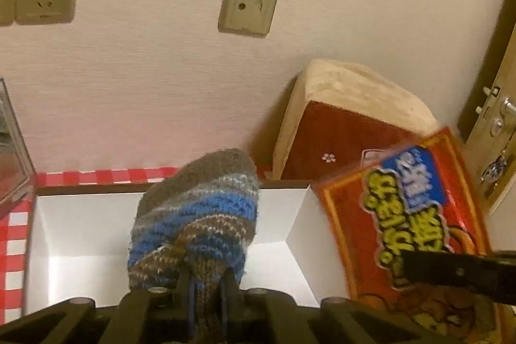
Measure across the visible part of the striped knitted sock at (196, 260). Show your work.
Actual size ≈ 4.9 cm
Edges: (128, 262), (245, 259)
Size in pixels = √((245 − 128)² + (262 − 259)²) = 117 px
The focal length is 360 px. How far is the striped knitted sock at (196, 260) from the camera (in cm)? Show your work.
Distance from the camera = focal length × actual size / size in pixels = 360 × 4.9 / 117 = 15.1 cm
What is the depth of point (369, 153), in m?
0.418
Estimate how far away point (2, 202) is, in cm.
44.8
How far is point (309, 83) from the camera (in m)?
0.456
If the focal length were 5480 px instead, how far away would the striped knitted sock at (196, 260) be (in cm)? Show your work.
Distance from the camera = focal length × actual size / size in pixels = 5480 × 4.9 / 117 = 229.5 cm
